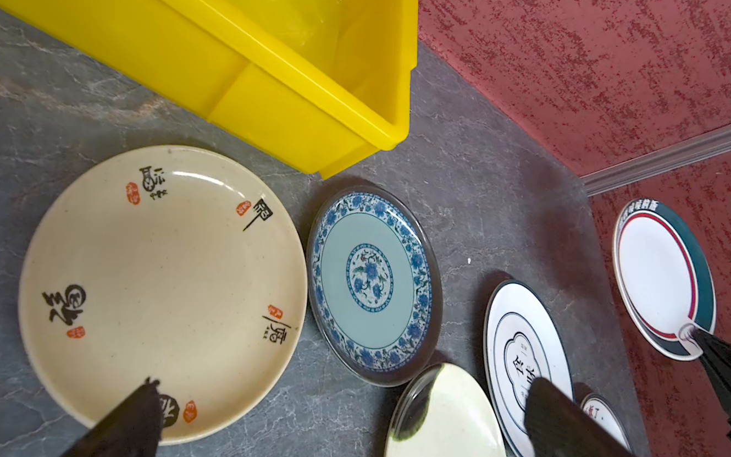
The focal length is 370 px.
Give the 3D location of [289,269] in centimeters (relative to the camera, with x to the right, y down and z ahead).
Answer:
(-5.3, 2.6, 25.9)

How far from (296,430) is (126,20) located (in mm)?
244

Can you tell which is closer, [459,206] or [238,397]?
[238,397]

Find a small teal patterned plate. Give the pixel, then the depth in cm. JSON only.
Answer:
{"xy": [372, 278], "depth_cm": 32.8}

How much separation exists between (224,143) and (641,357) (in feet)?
2.72

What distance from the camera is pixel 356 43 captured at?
0.33m

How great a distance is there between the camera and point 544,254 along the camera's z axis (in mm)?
583

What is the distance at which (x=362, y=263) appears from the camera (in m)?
0.33

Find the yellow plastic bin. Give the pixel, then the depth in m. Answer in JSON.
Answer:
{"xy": [220, 5], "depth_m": 0.163}

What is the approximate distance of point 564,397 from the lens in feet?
0.30

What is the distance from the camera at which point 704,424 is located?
2.176 feet

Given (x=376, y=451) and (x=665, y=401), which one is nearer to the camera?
(x=376, y=451)

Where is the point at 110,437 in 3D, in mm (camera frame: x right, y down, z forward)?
(-52, 39, 76)

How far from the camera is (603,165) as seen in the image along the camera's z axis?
825 mm

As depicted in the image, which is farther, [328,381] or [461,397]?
[461,397]

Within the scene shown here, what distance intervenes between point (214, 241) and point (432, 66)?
0.40 metres

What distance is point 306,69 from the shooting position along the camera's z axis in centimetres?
19.1

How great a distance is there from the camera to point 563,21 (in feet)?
1.67

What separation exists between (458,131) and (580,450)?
1.535 feet
